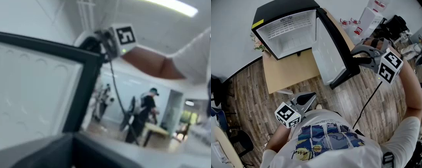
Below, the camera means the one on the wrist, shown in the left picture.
> whether the point at (130, 13) is farther from the viewer than the point at (10, 4)
Yep.
> Give me the depth of the point at (87, 12). Answer in meters.
2.32
> What's the spatial distance between the point at (87, 12) and the point at (177, 112), in meters?
4.61
